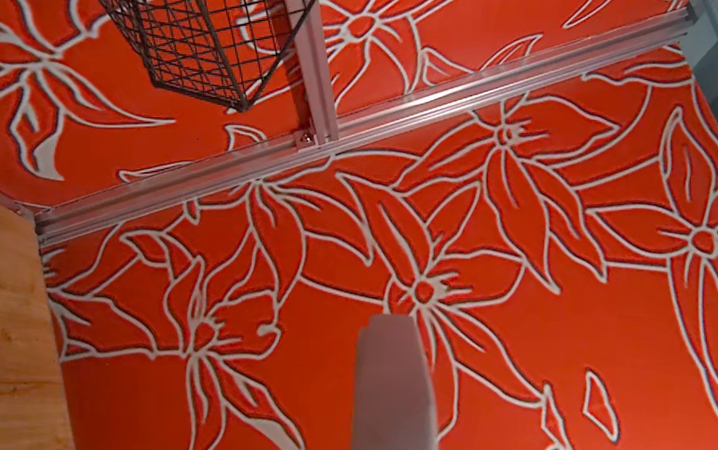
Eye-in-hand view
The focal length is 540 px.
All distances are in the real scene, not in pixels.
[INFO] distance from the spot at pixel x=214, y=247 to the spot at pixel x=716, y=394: 69.1 cm
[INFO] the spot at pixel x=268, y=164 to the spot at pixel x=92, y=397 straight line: 37.4 cm
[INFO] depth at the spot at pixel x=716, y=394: 66.4 cm
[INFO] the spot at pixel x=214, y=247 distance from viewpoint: 75.6 cm
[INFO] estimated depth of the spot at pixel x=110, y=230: 76.8 cm
